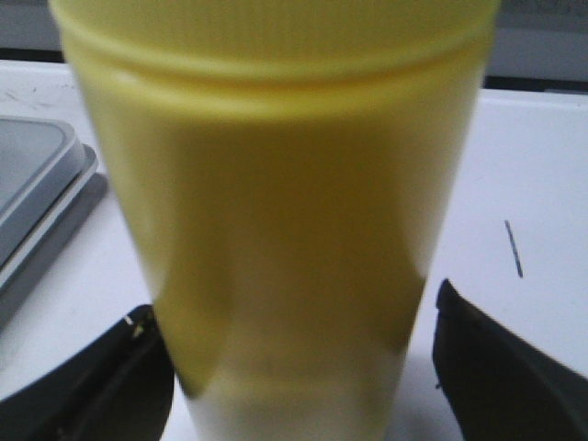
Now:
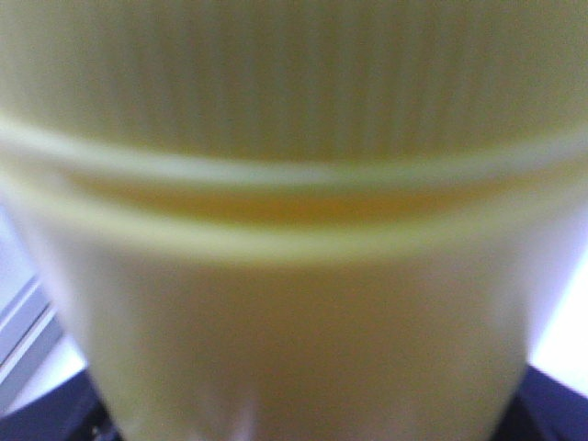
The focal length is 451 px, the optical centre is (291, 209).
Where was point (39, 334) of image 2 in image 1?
[48, 222]
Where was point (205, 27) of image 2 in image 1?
out of view
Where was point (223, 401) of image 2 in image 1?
on the gripper
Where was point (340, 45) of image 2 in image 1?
out of view
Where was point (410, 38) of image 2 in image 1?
out of view
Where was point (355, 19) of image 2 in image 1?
out of view
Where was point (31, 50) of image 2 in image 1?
out of view
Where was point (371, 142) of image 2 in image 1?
out of view
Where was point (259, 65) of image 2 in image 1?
out of view
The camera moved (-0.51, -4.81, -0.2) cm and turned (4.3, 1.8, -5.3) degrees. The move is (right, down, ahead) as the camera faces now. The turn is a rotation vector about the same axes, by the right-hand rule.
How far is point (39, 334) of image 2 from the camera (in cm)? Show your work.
Same point in image 1: (48, 222)
Lens distortion: small
Corrected for the turn = (48, 222) rotated by (-4.3, -1.8, 5.3) degrees = (27, 233)
Parallax in y = 233 - 334 = -101 px
Pixels from centre = 233 - 209 = 24 px
Depth = (focal length * move down - pixels from centre * move ahead) / parallax = (451 * (-4.81) - 24 * (-0.2)) / (-101) = (-2169.31 - (-4.8)) / (-101) = -2164.51 / (-101) = 21.4 cm
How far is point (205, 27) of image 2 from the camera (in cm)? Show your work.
Same point in image 1: out of view, so can't triangulate
Estimated depth ~ 21.4 cm
